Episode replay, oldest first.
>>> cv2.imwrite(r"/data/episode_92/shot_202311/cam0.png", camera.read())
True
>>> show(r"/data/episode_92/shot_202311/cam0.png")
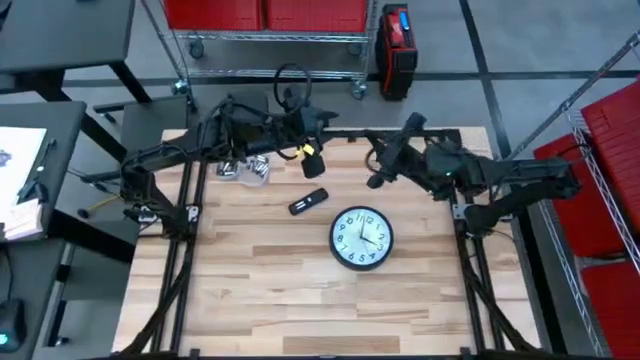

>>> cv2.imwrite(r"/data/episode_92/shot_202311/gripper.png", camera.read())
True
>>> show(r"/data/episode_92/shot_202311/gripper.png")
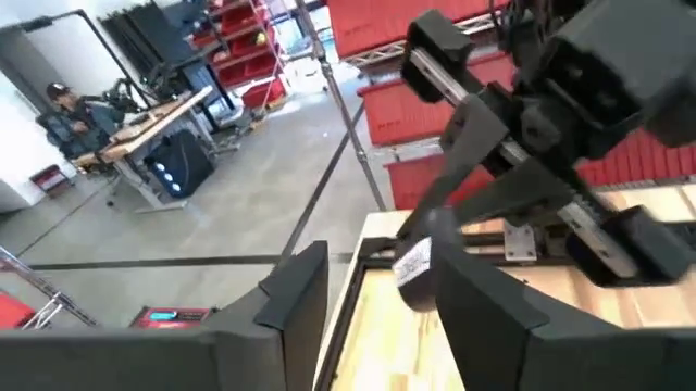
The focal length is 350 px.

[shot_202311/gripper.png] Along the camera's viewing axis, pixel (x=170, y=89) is 3.85 m out.
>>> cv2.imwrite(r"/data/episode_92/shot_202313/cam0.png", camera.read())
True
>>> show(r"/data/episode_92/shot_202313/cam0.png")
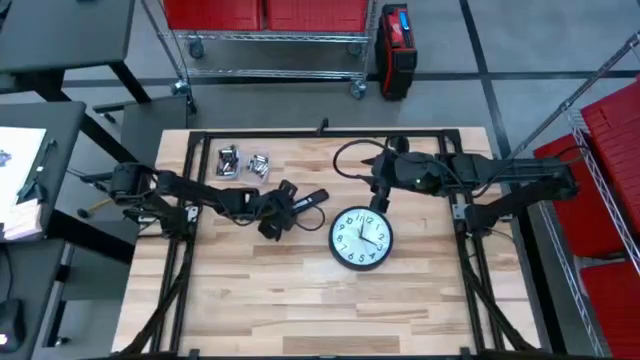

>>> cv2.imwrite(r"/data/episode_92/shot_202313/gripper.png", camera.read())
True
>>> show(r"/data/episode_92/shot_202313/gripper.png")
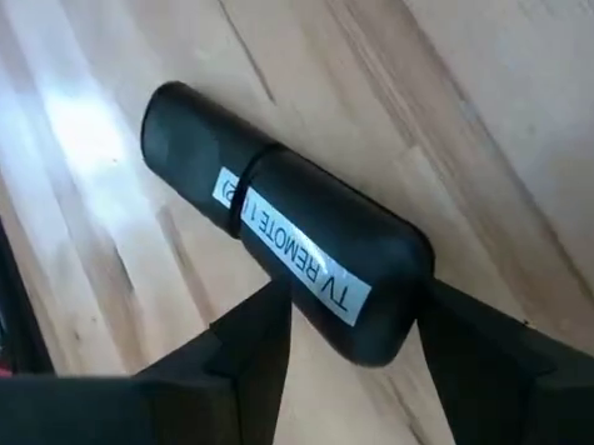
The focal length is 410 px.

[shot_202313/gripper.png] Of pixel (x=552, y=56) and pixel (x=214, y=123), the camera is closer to pixel (x=552, y=56).
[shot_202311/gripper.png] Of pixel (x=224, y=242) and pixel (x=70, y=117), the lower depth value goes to pixel (x=224, y=242).
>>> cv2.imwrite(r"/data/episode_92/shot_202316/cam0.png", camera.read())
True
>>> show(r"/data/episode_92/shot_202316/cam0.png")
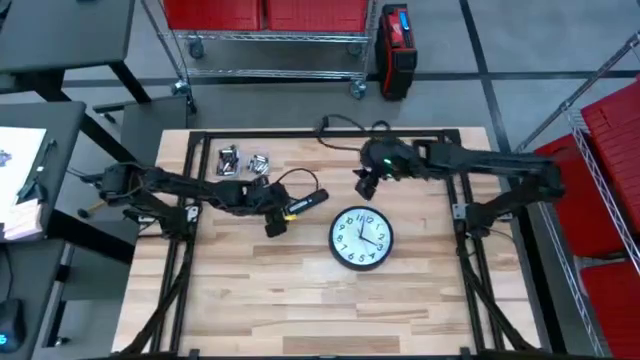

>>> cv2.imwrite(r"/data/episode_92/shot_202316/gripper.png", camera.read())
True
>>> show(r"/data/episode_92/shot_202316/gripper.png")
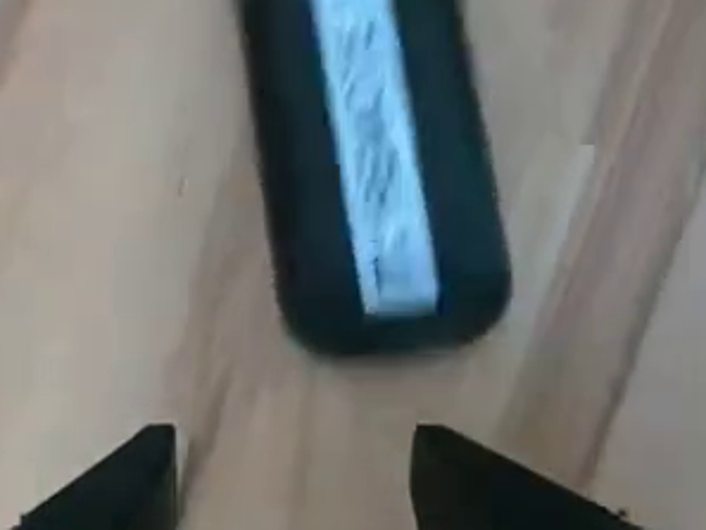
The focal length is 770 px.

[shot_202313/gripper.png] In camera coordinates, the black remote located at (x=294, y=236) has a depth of 0.12 m.
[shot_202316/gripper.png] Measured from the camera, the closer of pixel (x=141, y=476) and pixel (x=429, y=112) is pixel (x=141, y=476).
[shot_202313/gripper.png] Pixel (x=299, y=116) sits 0.15 m from the camera.
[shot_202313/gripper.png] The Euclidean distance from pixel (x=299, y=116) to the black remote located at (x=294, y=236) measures 0.06 m.
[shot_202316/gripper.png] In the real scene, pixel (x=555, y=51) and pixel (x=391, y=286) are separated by 0.06 m, point to point.
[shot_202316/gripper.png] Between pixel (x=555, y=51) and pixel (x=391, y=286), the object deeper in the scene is pixel (x=555, y=51).
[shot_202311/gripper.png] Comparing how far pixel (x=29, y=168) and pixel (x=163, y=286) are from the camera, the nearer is pixel (x=163, y=286).
